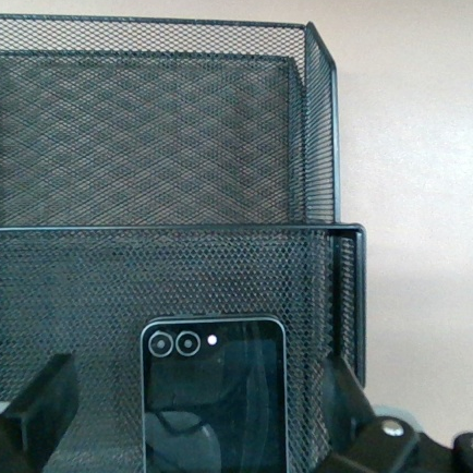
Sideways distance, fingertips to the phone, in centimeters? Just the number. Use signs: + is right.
0.2
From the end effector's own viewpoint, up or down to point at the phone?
down
